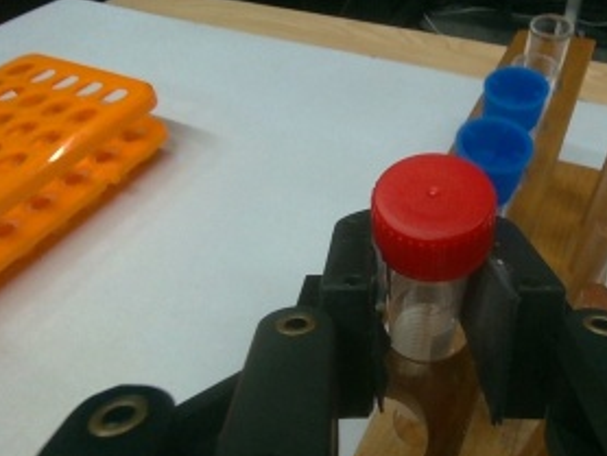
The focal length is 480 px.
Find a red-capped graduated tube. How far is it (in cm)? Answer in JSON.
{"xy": [435, 190], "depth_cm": 8.0}
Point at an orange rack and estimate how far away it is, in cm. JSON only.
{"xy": [40, 134], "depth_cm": 25.7}
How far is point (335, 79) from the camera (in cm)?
36.9
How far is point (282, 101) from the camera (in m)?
0.352
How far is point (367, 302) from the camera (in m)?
0.075
